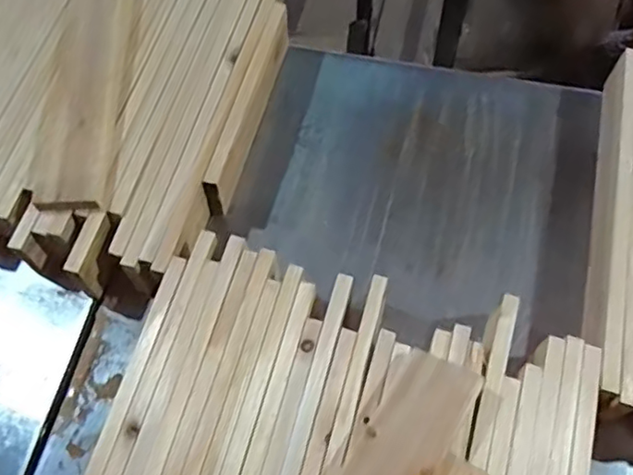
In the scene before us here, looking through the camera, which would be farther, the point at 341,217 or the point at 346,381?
the point at 341,217

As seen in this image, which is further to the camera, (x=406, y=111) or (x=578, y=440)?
(x=406, y=111)

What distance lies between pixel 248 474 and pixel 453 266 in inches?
14.53

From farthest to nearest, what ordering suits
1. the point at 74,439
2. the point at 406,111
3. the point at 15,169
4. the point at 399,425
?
1. the point at 406,111
2. the point at 15,169
3. the point at 74,439
4. the point at 399,425

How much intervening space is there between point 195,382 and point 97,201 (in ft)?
0.82

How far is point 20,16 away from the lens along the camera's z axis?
2.915 feet

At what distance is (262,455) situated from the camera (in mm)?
600

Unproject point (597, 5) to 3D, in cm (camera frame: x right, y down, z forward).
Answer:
(66.7, -54.8, 146.7)

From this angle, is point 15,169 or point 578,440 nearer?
point 578,440

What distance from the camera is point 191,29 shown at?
88.2 centimetres

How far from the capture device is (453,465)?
0.57 m

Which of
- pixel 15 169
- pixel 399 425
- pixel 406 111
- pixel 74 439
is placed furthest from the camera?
pixel 406 111

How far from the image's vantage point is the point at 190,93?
32.39 inches

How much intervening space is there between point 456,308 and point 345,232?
0.577 ft

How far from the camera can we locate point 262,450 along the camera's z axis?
0.60 metres

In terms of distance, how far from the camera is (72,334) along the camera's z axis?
29.09 inches

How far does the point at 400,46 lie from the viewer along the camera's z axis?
193.7cm

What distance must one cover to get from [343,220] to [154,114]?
282 mm

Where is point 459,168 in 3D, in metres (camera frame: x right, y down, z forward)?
(0.202, -0.095, 0.859)

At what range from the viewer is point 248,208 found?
2.723 ft

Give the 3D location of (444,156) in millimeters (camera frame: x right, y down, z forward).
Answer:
(182, -113, 870)

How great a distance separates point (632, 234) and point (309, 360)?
0.41 meters

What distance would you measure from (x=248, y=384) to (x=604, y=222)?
1.546 ft
